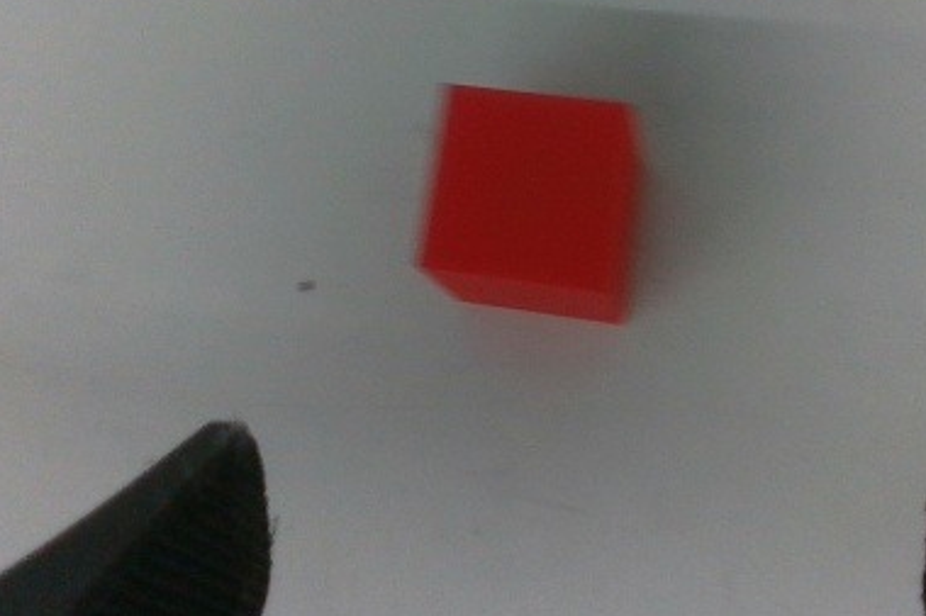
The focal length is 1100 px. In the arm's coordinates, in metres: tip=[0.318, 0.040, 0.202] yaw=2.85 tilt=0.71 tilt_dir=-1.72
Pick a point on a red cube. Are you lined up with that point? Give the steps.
Red cube: pixel (527, 234)
Where the gripper would land if lowered vertically: (647, 572)
Offset right in the picture ≈ -0.025 m
Offset up in the picture ≈ 0.076 m
Picture right, in the arm's axes = (cos(yaw), sin(yaw)) = (cos(2.85), sin(2.85)) = (-0.958, 0.287)
Picture up, in the arm's axes = (-sin(yaw), cos(yaw)) = (-0.287, -0.958)
Move = offset right × picture right + offset up × picture up = -0.025 × (-0.958, 0.287) + 0.076 × (-0.287, -0.958) = (0.002, -0.080) m
New position = tip + move = (0.318, 0.040) + (0.002, -0.080) = (0.320, -0.040) m
Distance to move = √(0.002² + (-0.080)²) = 0.080 m
Lined up (within 0.02 m)? 0.080 ≥ 0.02, so no
